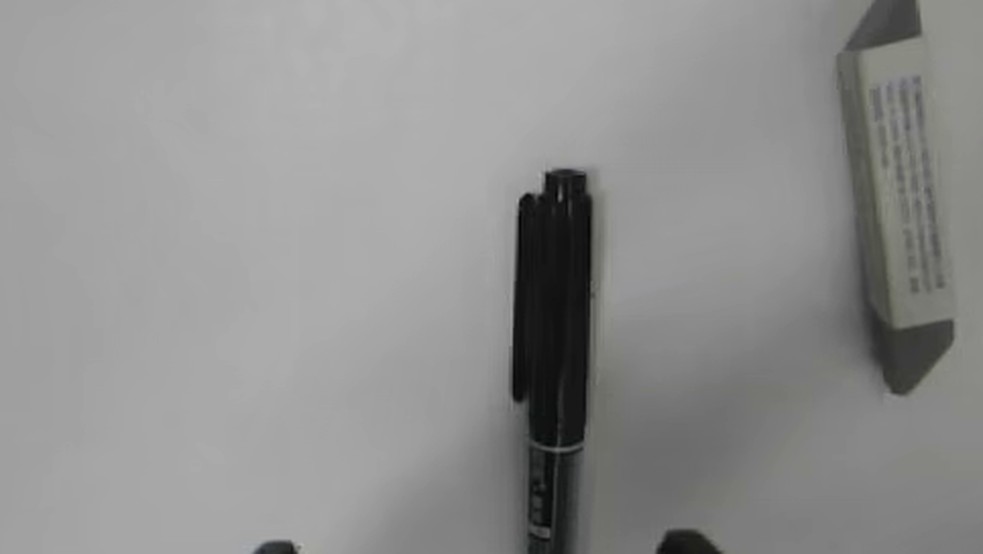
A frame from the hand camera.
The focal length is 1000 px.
**Question:** How big is the eraser at pixel (886,86) along its longest side (cm)? No need to be exact.
**Answer:** 6 centimeters

**Question:** Let me know the depth of the eraser at pixel (886,86). Report lengths in cm. No need to be exact.
**Answer:** 15 centimeters

